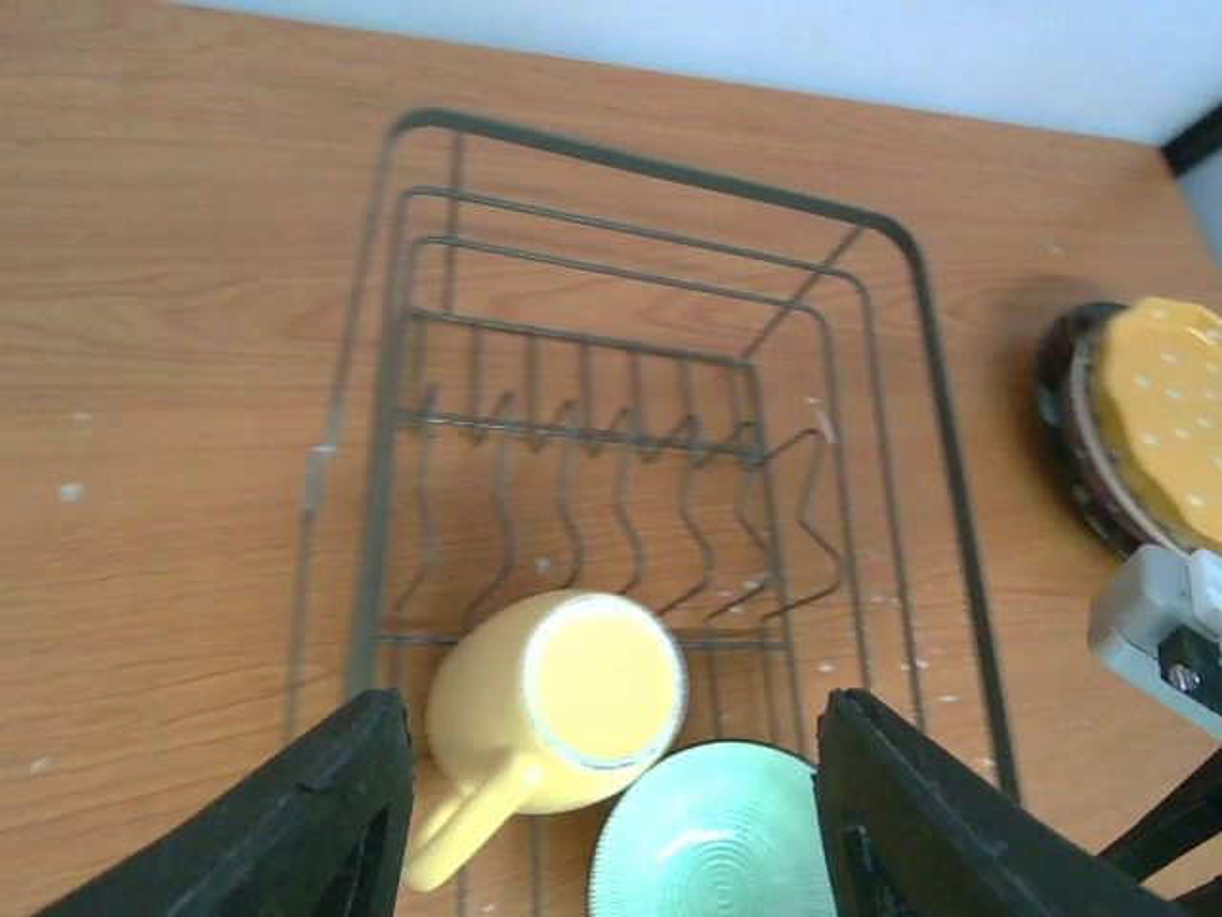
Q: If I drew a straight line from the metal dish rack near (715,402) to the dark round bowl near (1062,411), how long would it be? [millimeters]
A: about 236 mm
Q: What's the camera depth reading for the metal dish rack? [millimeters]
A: about 439 mm
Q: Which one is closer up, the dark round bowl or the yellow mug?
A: the yellow mug
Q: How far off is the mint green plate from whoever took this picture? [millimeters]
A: about 307 mm
